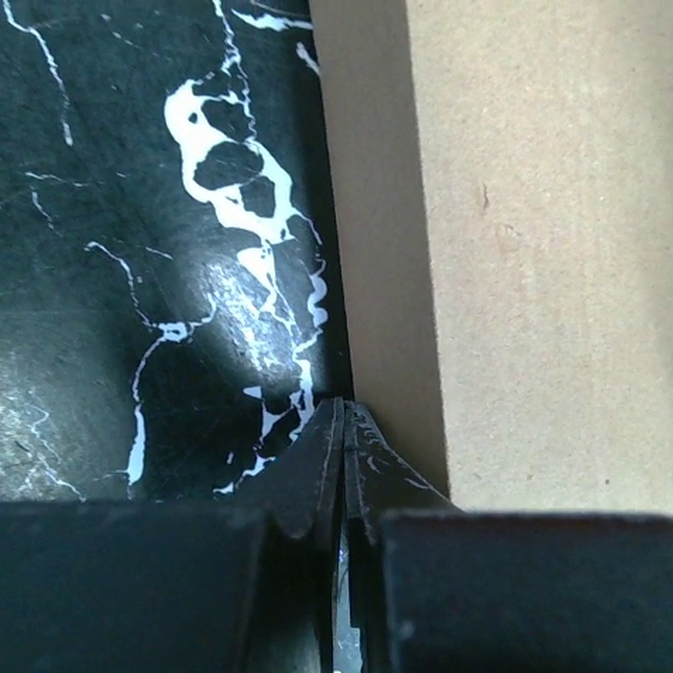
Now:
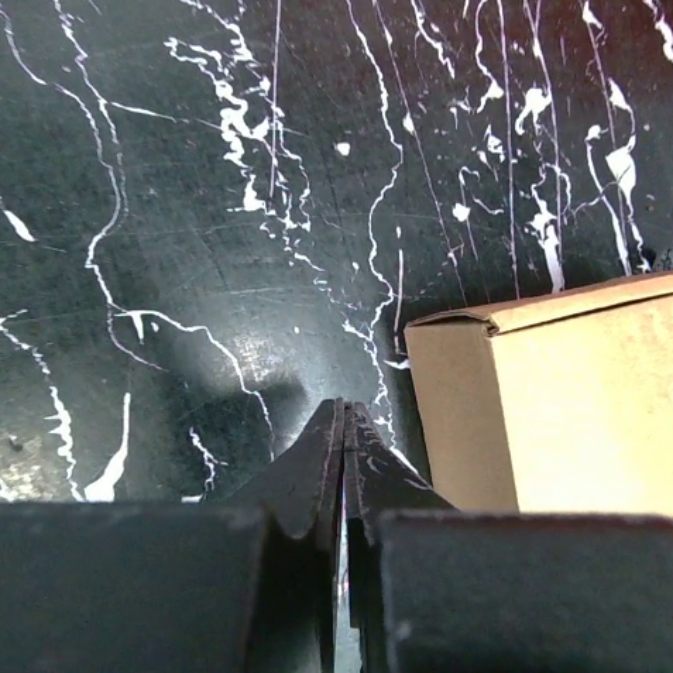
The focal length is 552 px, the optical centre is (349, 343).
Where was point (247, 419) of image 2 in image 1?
[22, 70]
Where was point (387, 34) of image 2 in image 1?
out of view
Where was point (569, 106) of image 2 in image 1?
out of view
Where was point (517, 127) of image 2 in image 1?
out of view
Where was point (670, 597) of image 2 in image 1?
on the gripper
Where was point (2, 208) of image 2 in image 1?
out of view
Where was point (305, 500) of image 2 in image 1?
on the gripper
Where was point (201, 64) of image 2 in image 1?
out of view
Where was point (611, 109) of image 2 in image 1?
out of view
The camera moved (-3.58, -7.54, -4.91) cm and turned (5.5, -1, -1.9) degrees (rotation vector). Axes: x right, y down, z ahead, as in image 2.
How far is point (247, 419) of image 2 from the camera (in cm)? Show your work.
Match in image 1: (22, 70)
Lens distortion: small
Without the rotation = (22, 70) rotated by (-5.5, 1, 1.9) degrees = (56, 126)
Shift in y = 126 − 419 = -293 px
Pixels from centre = 126 − 343 = -217 px
Depth = (focal length × move down − pixels from centre × move ahead) / shift = (552 × (-7.54) − (-217) × (-4.91)) / (-293) = (-4162.08 − 1065.47) / (-293) = -5227.55 / (-293) = 17.8 cm
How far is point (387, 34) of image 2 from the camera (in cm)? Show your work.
Match in image 1: out of view, so can't triangulate
Estimated depth ≈ 19.1 cm
